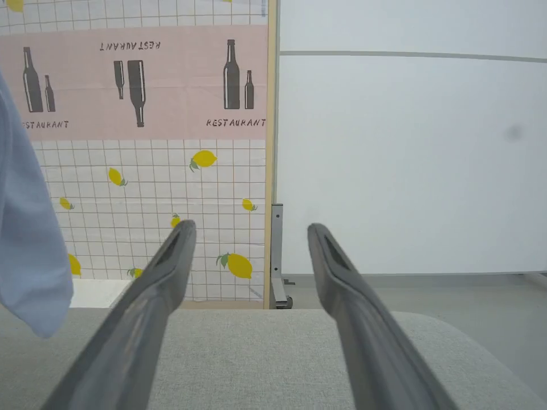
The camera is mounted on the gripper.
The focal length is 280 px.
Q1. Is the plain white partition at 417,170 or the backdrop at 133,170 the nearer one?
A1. the backdrop

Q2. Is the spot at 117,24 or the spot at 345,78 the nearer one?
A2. the spot at 117,24

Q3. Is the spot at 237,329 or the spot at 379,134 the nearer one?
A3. the spot at 237,329

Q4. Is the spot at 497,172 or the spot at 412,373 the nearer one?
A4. the spot at 412,373

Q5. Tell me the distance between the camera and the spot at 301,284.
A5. 116.9 centimetres

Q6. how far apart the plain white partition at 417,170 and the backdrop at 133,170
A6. 98.8 centimetres

